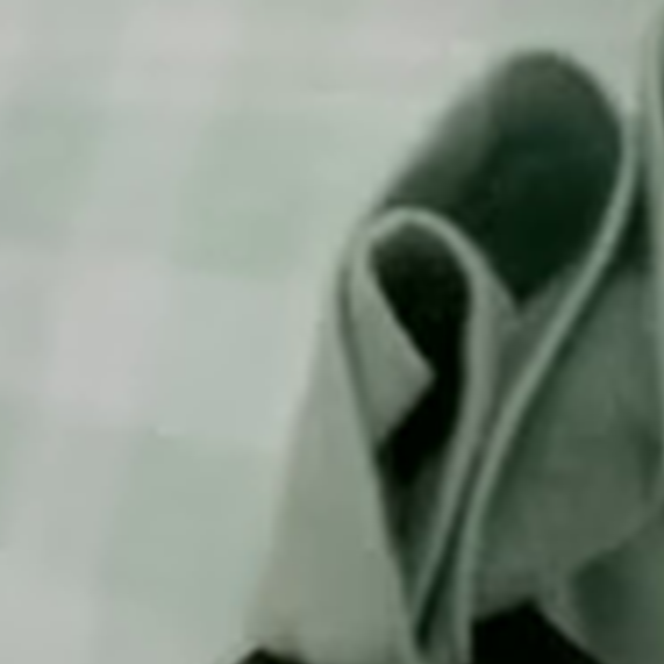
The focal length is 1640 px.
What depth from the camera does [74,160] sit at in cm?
43.0

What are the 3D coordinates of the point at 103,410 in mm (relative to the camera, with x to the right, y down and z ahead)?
(-56, 19, 404)

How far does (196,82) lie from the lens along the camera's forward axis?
40.6 centimetres

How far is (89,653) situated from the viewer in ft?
1.277

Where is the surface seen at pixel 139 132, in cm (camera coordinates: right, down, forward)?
(-4.9, -5.1, 41.6)

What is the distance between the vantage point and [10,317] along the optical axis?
43.4 cm

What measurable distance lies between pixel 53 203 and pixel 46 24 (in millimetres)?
53

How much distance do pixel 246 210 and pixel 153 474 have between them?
6.6cm

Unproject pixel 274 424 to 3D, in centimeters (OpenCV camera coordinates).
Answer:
(-1.3, 2.1, 36.8)

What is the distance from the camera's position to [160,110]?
0.412m

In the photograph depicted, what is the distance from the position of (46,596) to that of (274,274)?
0.100 meters

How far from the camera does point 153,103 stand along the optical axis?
1.359 ft

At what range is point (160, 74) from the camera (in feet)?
1.361

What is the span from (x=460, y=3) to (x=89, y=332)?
127 millimetres

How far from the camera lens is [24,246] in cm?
43.6

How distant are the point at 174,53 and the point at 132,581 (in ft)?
0.433

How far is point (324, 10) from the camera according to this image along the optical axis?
0.383 meters
